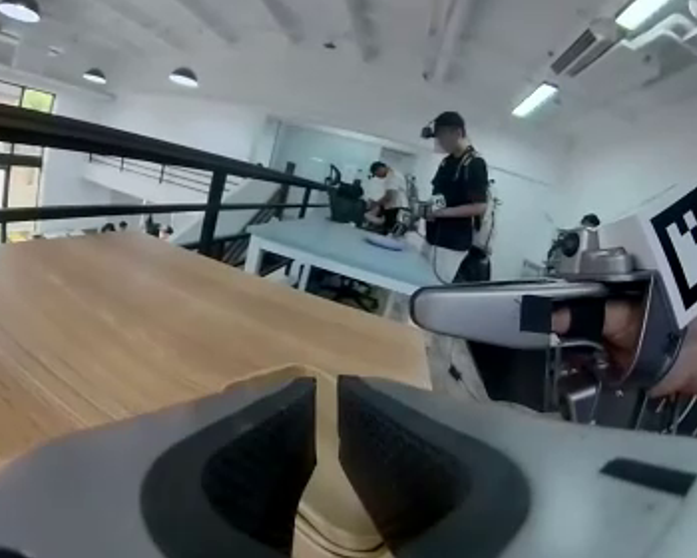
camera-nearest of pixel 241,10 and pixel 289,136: Pixel 241,10
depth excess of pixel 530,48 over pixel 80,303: 260 cm
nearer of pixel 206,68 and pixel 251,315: Pixel 251,315
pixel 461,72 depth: 416 cm
